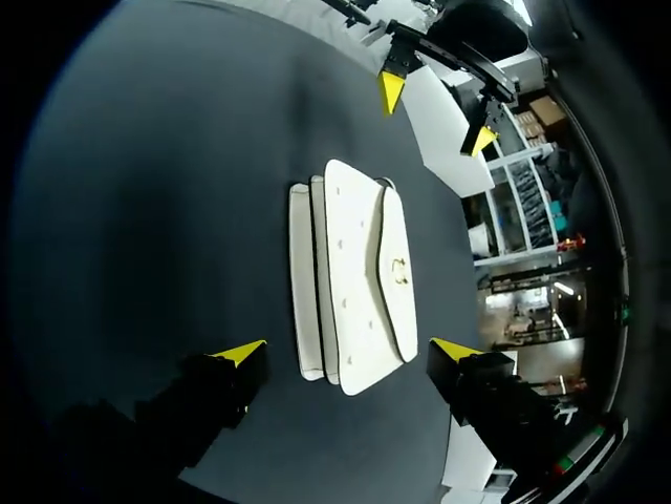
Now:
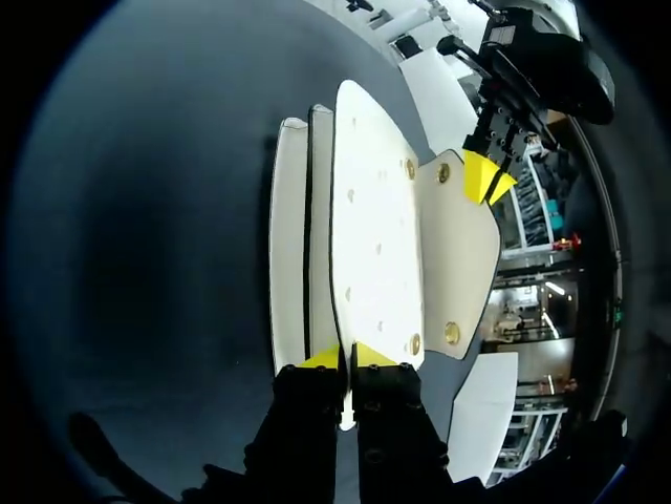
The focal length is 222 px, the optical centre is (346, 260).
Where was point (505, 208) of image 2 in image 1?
[512, 211]
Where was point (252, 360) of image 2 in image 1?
[282, 350]
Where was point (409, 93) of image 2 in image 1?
[405, 115]
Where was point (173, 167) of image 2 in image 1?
[220, 217]
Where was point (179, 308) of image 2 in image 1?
[234, 314]
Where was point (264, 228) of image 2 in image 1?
[289, 258]
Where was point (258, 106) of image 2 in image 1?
[275, 160]
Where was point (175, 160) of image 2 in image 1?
[221, 211]
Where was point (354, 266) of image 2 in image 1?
[351, 284]
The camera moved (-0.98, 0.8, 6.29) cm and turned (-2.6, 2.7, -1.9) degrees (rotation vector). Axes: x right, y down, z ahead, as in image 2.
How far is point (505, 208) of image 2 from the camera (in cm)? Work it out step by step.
Same point in image 1: (512, 211)
Lens distortion: too large to triangulate
Depth by eye ≈ 214.8 cm
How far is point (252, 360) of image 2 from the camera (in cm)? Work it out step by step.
Same point in image 1: (282, 350)
Lens distortion: too large to triangulate
Depth by eye ≈ 11.7 cm
